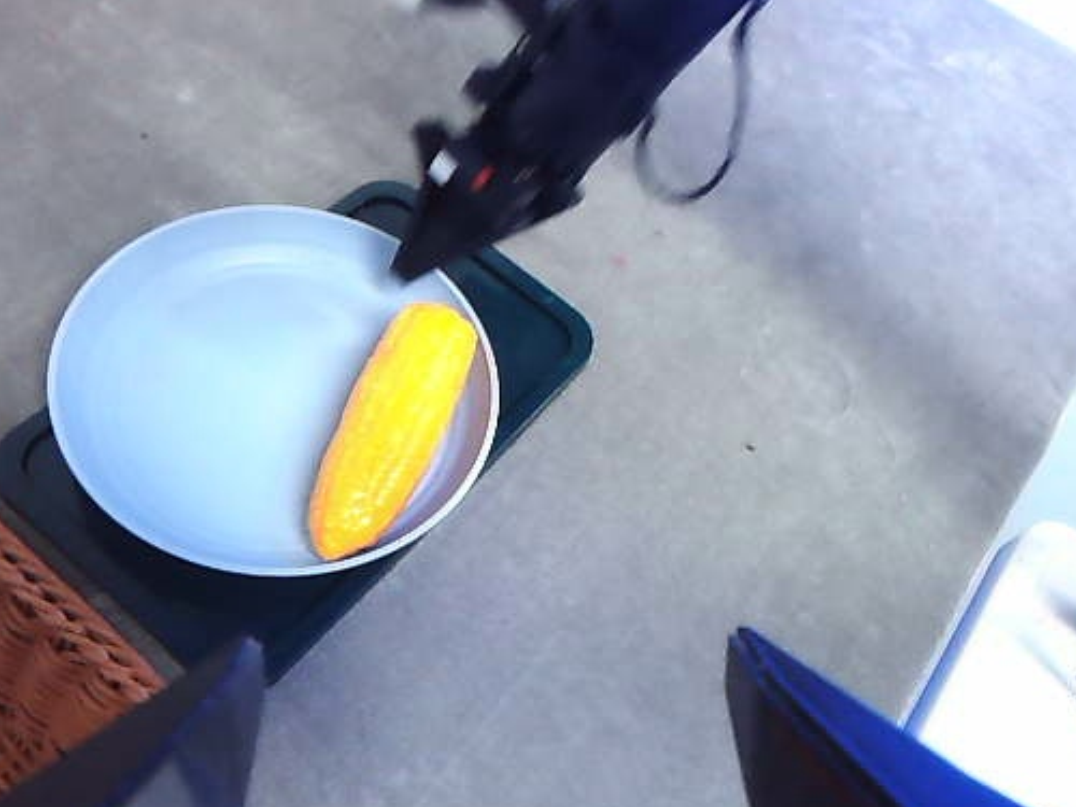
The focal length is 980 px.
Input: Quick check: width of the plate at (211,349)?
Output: ~20.3 centimeters
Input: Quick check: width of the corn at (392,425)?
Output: ~4.7 centimeters
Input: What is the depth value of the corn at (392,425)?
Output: ~45.0 centimeters
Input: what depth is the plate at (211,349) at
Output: ~49.3 centimeters
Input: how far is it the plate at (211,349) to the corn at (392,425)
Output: ~11.1 centimeters
